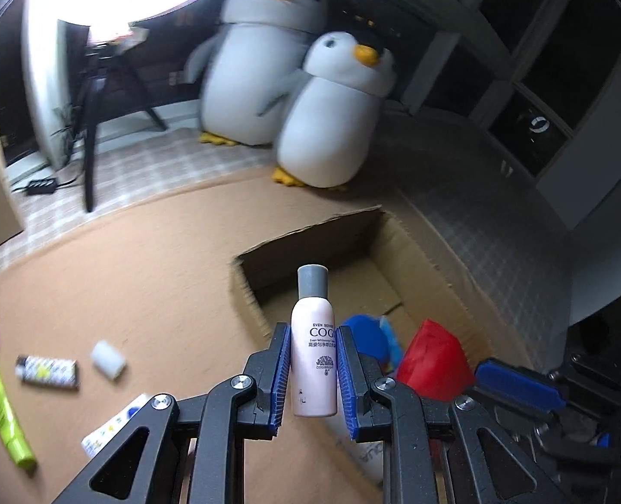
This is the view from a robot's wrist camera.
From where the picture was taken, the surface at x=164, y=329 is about 19.7 cm away.
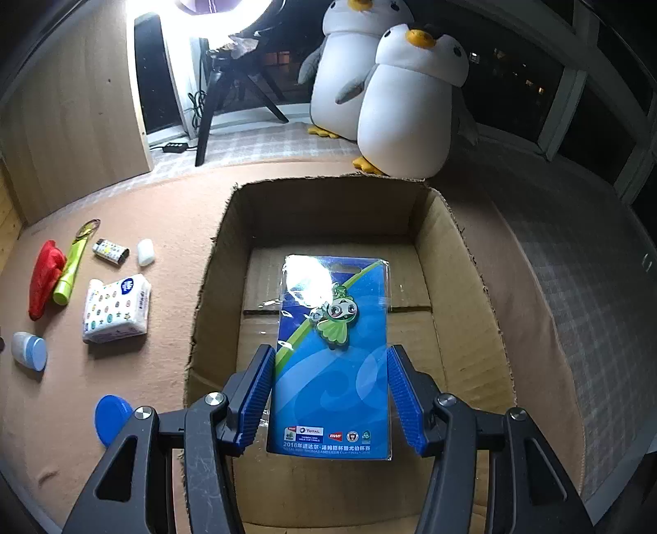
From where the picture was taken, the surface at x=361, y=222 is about 22.7 cm away.
